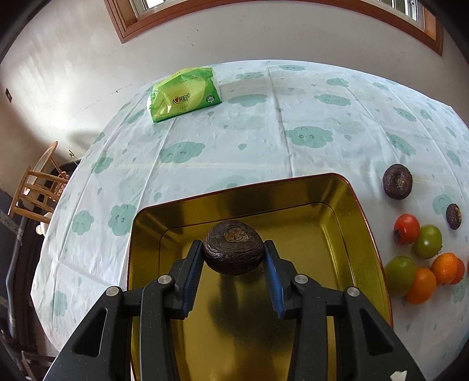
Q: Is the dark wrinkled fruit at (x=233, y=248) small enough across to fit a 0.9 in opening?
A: No
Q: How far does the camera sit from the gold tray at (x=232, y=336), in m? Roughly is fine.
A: Roughly 0.12 m
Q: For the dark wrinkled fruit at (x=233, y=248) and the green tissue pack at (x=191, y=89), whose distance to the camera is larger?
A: The green tissue pack
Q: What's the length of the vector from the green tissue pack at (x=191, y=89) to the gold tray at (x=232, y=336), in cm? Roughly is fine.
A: Roughly 34 cm
